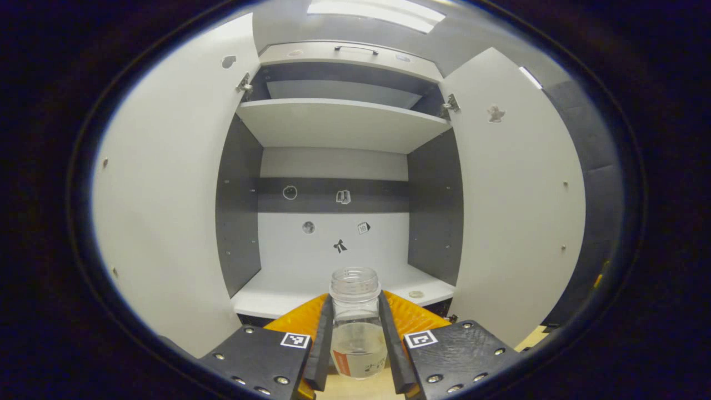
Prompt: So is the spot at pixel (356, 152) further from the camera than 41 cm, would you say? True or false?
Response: true

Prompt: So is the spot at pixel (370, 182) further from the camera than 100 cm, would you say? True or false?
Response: false

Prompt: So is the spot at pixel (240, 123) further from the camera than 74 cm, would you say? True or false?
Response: false

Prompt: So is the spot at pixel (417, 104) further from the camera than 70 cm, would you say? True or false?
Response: false

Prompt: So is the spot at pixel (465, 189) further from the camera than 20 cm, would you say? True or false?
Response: true

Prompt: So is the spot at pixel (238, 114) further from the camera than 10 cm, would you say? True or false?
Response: true

